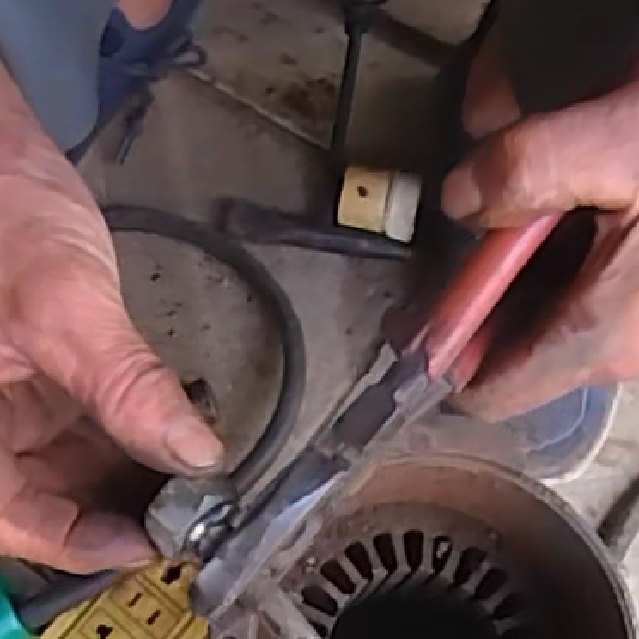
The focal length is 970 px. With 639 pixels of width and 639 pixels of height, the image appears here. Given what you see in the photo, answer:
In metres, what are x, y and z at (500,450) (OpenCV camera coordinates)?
(0.062, 0.045, 0.335)

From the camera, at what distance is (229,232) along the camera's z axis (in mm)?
567

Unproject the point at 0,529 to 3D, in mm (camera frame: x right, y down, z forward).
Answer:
(-83, 54, 245)

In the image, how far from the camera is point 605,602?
33.0cm

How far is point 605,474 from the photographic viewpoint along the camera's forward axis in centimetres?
54.2

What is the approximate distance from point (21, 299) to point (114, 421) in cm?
4.0

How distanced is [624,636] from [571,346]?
11.3 cm

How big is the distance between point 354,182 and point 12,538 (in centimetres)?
36.2

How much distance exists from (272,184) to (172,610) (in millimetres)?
268

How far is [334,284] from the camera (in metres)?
0.57

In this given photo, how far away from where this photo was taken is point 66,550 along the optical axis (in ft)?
0.82

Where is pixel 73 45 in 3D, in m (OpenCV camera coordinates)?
(-0.105, -0.117, 0.410)

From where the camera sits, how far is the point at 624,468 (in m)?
0.54

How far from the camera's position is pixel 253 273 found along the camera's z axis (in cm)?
55.9

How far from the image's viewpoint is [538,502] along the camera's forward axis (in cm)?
33.7

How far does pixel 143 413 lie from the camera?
0.25 metres
